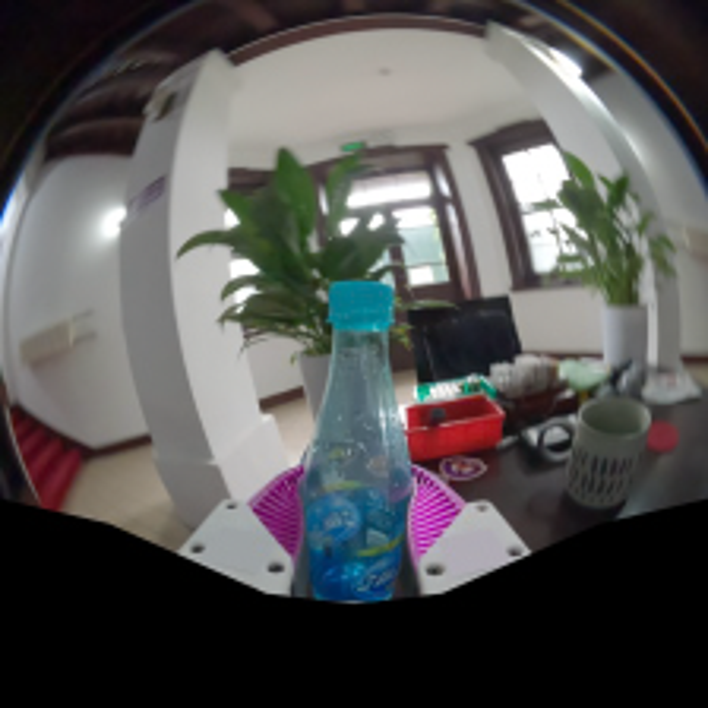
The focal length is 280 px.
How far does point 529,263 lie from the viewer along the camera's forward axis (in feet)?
8.696

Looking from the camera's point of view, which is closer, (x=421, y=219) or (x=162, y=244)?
(x=162, y=244)

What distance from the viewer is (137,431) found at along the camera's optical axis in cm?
204.8

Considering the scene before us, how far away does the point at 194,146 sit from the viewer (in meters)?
0.785

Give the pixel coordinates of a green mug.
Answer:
(608, 453)

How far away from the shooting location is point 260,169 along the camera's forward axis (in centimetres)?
282.1

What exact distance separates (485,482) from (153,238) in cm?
122.9

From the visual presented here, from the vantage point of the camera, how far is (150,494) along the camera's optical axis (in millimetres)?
1297

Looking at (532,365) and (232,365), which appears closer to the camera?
(532,365)

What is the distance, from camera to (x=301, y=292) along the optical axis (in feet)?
1.395

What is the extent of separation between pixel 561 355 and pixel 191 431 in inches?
133.03

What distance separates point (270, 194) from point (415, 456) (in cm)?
45.0

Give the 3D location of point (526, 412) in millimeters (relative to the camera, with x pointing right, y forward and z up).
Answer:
(273, 374, -96)

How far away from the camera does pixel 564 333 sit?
2.422 meters

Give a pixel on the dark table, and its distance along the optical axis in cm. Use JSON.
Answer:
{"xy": [532, 507], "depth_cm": 19.9}

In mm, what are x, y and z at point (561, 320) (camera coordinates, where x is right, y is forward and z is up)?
(2286, 2426, 353)

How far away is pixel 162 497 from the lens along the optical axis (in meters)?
1.284

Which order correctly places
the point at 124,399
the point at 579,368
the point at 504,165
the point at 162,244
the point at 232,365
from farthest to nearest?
the point at 504,165 → the point at 124,399 → the point at 232,365 → the point at 162,244 → the point at 579,368

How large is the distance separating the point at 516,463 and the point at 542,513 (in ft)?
0.339
